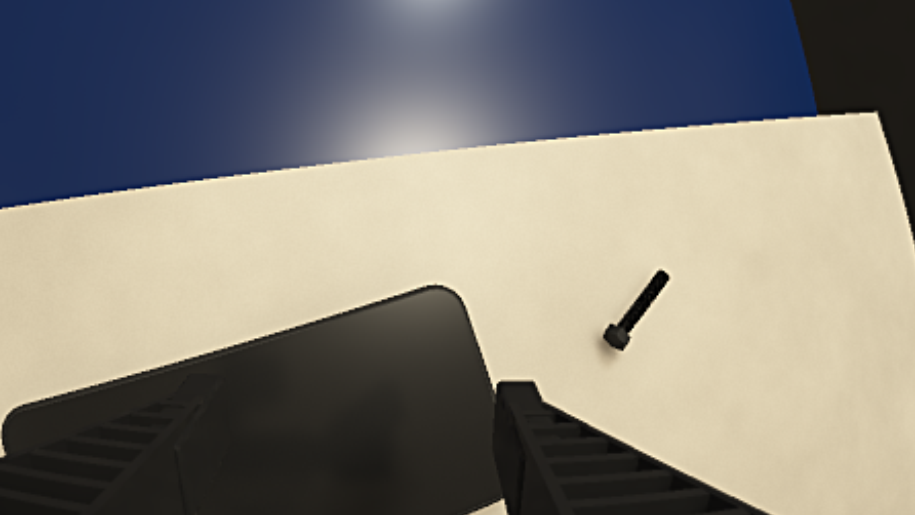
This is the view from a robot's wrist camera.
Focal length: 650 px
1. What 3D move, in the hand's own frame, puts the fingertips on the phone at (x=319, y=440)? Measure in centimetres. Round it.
It's 2 centimeters to the left, 3 centimeters down and 5 centimeters forward.
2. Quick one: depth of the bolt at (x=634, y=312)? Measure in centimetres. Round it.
Maybe 23 centimeters.
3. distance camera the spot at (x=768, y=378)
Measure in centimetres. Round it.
The depth is 24 centimeters.
